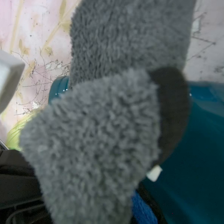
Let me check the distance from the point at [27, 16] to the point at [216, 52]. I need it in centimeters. 28.1
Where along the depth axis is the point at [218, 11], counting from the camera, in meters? 0.116
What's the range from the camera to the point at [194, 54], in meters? 0.125
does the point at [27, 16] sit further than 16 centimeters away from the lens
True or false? true
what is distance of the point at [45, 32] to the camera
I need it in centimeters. 19.5
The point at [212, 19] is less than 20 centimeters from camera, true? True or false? true
